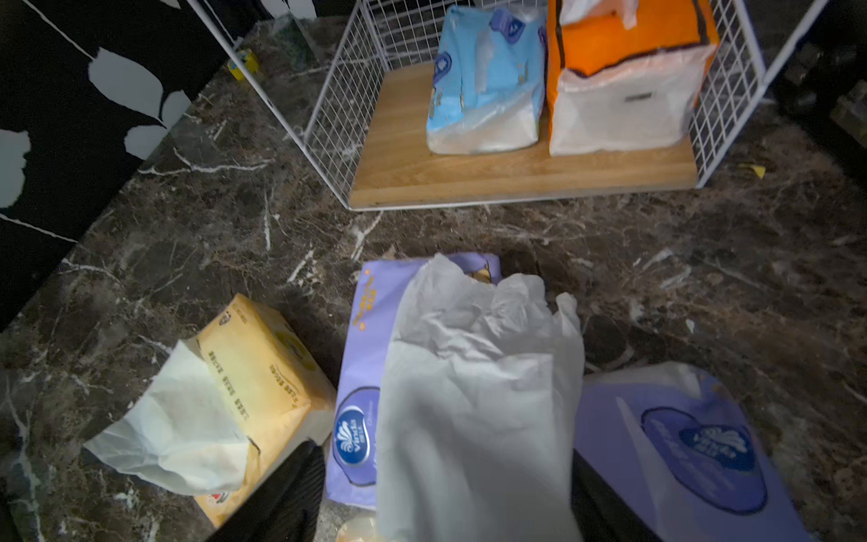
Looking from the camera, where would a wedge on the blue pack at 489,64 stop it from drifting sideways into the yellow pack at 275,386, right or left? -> left
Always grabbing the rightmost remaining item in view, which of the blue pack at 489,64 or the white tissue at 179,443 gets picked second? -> the white tissue
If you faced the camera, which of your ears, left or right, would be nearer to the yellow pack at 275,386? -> right
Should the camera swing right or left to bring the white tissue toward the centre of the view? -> left
